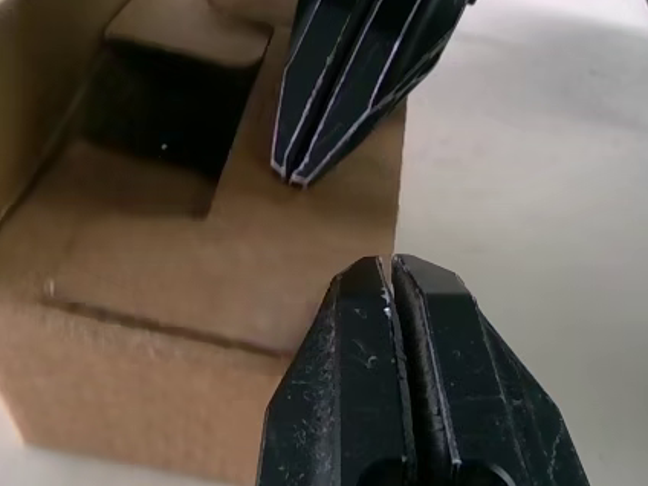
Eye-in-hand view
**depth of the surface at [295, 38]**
4 inches

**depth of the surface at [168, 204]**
4 inches

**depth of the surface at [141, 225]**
4 inches

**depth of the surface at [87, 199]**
4 inches

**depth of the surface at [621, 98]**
10 inches

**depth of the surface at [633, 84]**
10 inches

